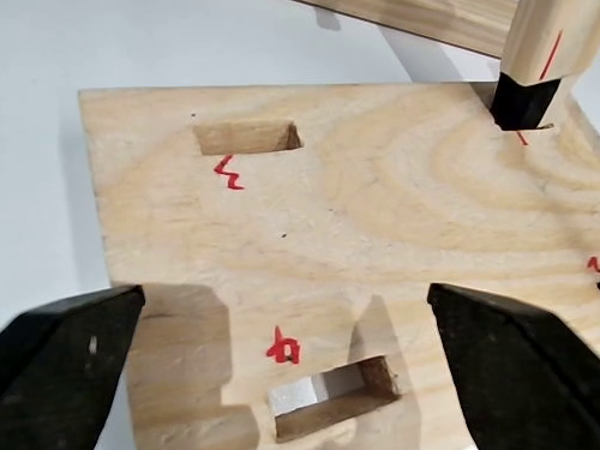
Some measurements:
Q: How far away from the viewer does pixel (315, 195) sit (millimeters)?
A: Roughly 135 millimeters from the viewpoint.
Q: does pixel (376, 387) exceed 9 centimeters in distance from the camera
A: Yes
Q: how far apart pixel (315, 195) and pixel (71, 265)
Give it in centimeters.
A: Looks like 9.1 centimeters.
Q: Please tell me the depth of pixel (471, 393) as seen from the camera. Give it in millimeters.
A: Maybe 79 millimeters.
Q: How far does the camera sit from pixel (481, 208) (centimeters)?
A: Somewhere near 15.4 centimeters.
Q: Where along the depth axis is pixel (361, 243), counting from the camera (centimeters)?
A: Close to 13.0 centimeters.
